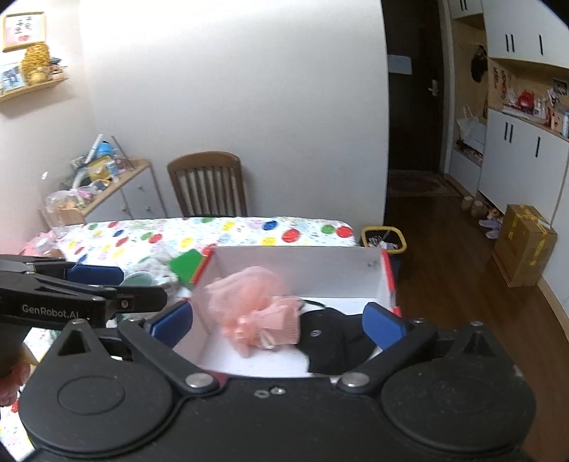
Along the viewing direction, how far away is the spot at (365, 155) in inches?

46.6

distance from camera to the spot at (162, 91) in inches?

42.4

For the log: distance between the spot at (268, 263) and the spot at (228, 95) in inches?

39.6

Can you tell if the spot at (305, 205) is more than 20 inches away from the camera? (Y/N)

Y.

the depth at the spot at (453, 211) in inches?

76.3

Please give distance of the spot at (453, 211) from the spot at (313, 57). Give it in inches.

69.9

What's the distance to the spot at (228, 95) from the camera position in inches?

42.7

